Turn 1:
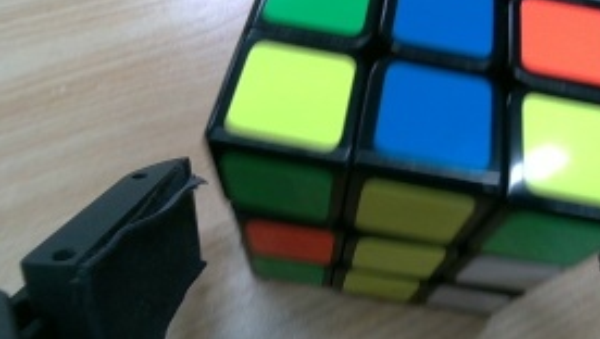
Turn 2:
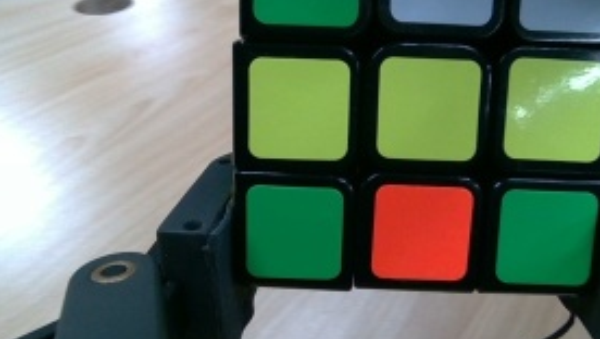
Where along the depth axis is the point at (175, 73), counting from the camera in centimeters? 34.2 cm
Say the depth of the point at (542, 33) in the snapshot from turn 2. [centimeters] 7.1 cm
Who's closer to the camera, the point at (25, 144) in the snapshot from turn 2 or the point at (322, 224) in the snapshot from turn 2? the point at (322, 224) in the snapshot from turn 2
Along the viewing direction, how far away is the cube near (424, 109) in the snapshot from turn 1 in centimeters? 5.7 cm
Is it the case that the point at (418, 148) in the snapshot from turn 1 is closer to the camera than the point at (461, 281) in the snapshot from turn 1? yes
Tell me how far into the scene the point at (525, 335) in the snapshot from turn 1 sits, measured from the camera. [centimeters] 10.1 cm
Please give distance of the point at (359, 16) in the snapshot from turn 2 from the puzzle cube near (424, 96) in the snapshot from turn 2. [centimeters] 1.7 cm
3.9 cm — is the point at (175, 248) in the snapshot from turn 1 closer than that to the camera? no
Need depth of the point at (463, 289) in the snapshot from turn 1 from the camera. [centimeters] 8.9 cm
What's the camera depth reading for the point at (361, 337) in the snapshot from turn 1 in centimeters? 10.1 cm
